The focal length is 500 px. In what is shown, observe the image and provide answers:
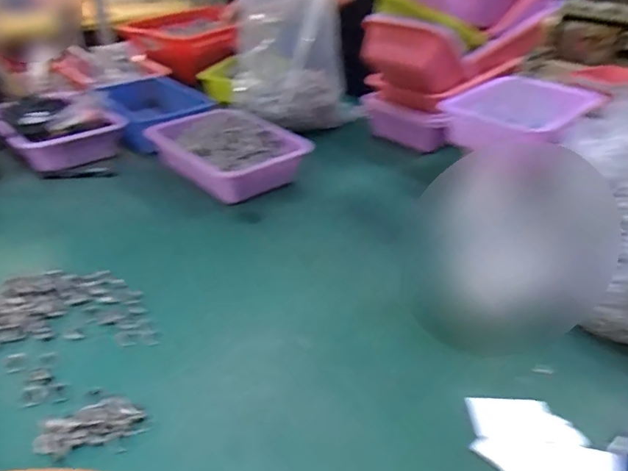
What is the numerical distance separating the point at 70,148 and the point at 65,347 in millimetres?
555

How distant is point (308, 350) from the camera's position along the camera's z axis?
0.615 meters

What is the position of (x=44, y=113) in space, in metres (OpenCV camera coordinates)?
(-0.602, -0.272, 1.082)

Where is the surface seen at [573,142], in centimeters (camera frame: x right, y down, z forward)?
(42.5, -15.0, 86.3)

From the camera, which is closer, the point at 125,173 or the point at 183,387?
the point at 183,387

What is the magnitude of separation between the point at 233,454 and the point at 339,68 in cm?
101.8

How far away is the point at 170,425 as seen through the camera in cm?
51.6

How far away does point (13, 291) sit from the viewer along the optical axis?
0.659 meters

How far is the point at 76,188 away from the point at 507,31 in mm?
968

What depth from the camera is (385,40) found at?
111.5 centimetres

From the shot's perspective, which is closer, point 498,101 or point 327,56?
point 498,101

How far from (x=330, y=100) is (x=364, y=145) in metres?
0.171

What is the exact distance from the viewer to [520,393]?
1.929 feet

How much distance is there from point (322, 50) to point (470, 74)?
348 millimetres

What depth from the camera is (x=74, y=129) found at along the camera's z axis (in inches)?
39.17

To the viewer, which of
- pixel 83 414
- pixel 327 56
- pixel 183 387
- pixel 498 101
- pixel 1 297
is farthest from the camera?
pixel 327 56

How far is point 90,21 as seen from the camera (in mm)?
2106

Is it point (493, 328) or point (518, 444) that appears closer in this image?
point (518, 444)

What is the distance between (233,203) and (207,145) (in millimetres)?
159

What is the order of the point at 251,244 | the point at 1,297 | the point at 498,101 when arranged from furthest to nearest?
the point at 498,101, the point at 251,244, the point at 1,297

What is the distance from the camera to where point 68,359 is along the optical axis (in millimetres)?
582

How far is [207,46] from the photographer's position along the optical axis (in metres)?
1.590

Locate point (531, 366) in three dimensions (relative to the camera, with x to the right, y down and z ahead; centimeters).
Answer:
(26.9, 16.4, 62.9)
